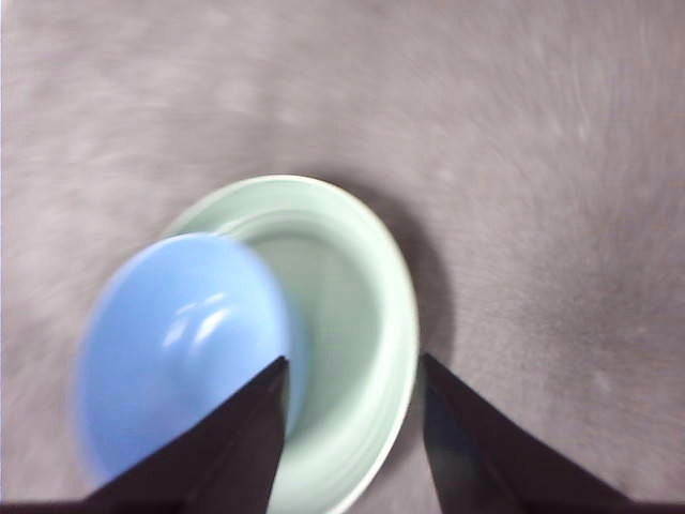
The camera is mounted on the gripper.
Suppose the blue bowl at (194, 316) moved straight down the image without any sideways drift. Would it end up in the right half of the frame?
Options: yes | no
no
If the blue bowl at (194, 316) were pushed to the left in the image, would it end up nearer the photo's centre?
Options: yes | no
no
